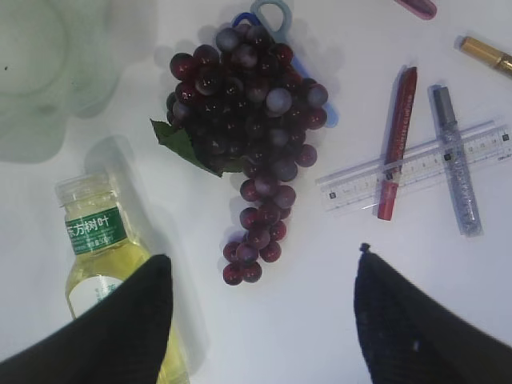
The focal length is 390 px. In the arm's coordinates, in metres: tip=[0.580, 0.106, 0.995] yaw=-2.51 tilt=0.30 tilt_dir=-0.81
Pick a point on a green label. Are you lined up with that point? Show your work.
Green label: pixel (100, 230)
Going straight down, the gripper lands at: (269, 203)
Error right in the picture ≈ -0.131 m
Error up in the picture ≈ -0.021 m
Picture right, in the arm's axes = (cos(yaw), sin(yaw)) = (cos(-2.51), sin(-2.51)) = (-0.807, -0.590)
Picture up, in the arm's axes = (-sin(yaw), cos(yaw)) = (0.590, -0.807)
Move = error right × picture right + error up × picture up = -0.131 × (-0.807, -0.590) + (-0.021) × (0.590, -0.807) = (0.093, 0.094) m
New position = tip + move = (0.580, 0.106) + (0.093, 0.094) = (0.673, 0.200) m
Distance to move = √(0.093² + 0.094²) = 0.132 m
Lined up (within 0.02 m)? 0.132 ≥ 0.02, so no
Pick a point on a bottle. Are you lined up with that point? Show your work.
Bottle: pixel (109, 256)
Going straight down, the gripper lands at: (269, 203)
Error right in the picture ≈ -0.123 m
Error up in the picture ≈ -0.040 m
Picture right, in the arm's axes = (cos(yaw), sin(yaw)) = (cos(-2.51), sin(-2.51)) = (-0.807, -0.590)
Picture up, in the arm's axes = (-sin(yaw), cos(yaw)) = (0.590, -0.807)
Move = error right × picture right + error up × picture up = -0.123 × (-0.807, -0.590) + (-0.040) × (0.590, -0.807) = (0.076, 0.105) m
New position = tip + move = (0.580, 0.106) + (0.076, 0.105) = (0.656, 0.211) m
Distance to move = √(0.076² + 0.105²) = 0.130 m
Lined up (within 0.02 m)? 0.130 ≥ 0.02, so no
